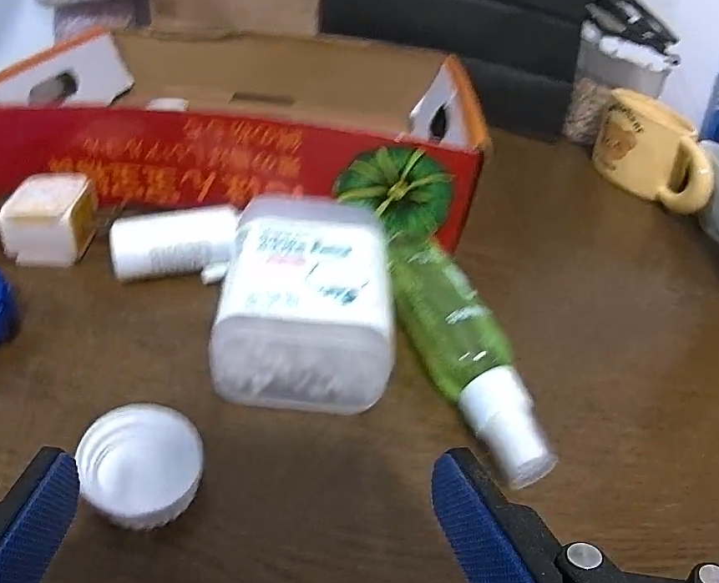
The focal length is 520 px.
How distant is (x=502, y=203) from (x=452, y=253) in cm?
10.3

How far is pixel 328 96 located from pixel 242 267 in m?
0.303

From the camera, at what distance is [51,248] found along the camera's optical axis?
0.729ft

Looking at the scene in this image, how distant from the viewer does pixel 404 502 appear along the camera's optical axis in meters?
0.164

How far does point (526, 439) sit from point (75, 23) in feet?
1.898

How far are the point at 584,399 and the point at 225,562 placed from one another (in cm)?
16.6

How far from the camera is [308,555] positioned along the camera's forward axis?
0.469 ft

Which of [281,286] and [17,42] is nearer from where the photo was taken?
[281,286]

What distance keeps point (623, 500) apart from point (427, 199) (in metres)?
0.163

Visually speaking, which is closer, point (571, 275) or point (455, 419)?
point (455, 419)

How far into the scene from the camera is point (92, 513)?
137 millimetres

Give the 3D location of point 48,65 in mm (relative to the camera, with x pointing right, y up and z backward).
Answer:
(-239, 187, -326)

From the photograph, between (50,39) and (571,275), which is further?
(50,39)

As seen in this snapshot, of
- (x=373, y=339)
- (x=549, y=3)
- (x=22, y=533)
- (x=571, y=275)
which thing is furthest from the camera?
(x=549, y=3)

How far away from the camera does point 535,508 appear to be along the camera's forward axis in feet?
0.552

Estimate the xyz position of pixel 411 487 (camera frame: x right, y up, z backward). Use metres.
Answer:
(0.020, -0.067, -0.169)

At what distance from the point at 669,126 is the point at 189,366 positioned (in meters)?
0.428

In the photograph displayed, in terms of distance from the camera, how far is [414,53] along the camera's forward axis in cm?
40.4

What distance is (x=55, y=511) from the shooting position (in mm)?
83

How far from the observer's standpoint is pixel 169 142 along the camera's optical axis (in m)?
0.239

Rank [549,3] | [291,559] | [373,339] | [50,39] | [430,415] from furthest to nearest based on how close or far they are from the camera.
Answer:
[50,39] > [549,3] > [430,415] > [373,339] > [291,559]

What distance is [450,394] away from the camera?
7.55 inches

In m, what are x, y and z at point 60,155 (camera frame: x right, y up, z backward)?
(-0.165, 0.080, -0.247)
